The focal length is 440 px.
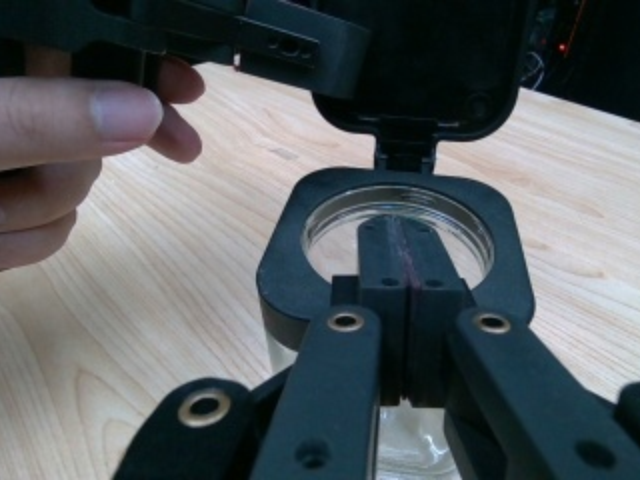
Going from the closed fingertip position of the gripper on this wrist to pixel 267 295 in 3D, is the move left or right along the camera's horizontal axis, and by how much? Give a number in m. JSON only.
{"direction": "left", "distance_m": 0.031}

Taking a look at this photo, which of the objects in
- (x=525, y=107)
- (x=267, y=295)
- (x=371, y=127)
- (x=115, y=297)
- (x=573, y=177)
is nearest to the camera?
(x=267, y=295)

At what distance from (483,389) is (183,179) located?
0.937ft

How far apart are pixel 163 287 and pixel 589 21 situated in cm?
175.6

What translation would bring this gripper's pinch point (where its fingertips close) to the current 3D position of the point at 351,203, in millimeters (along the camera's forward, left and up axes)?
(32, 8, 21)

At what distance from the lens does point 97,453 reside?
16.4 cm

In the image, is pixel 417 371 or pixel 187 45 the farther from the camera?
pixel 187 45

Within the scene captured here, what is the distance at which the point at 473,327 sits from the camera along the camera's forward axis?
0.070m

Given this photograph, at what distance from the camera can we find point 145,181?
1.015ft

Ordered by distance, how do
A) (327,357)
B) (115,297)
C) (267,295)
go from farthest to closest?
1. (115,297)
2. (267,295)
3. (327,357)

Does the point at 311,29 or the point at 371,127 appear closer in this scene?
the point at 311,29

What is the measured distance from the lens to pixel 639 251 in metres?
0.238

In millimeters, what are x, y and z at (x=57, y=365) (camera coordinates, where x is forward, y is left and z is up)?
(194, 112, -54)

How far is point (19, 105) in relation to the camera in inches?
4.41

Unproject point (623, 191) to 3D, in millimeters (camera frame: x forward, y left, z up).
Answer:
(286, -213, 34)

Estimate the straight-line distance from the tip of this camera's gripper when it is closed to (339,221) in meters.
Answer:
0.036

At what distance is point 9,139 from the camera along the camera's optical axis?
0.113m

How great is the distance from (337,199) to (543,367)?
0.090 meters

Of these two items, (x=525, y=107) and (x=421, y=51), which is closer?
(x=421, y=51)

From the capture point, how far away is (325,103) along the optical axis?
0.160 meters

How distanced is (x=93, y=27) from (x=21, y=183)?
64 mm

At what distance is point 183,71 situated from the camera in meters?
0.153

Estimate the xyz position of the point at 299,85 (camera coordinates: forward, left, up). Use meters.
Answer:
(0.140, 0.006, 0.049)

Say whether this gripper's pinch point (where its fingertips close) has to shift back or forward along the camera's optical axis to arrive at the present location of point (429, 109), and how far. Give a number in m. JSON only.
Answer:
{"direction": "forward", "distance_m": 0.042}

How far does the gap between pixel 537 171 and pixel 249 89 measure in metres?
0.284

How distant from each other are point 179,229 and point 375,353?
223mm

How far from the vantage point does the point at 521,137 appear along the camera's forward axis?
351 mm
